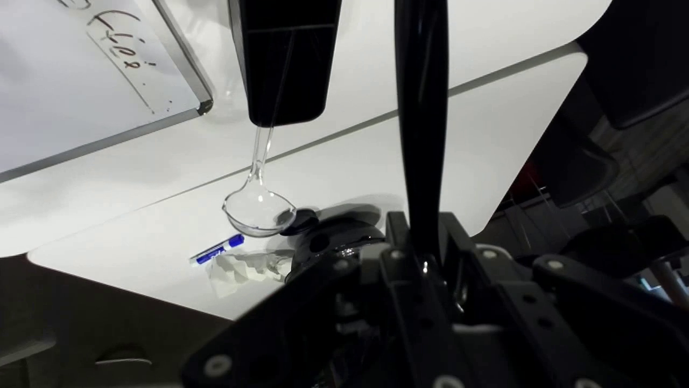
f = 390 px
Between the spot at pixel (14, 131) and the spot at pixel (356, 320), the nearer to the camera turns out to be the spot at pixel (356, 320).
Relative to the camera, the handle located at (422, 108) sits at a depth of 0.120 meters.
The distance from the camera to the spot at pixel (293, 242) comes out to 0.834 meters.
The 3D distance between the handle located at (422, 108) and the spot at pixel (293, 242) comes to 0.738 meters.
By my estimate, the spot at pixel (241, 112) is 0.442 meters from the camera.
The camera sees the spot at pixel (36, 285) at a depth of 1.263 meters.
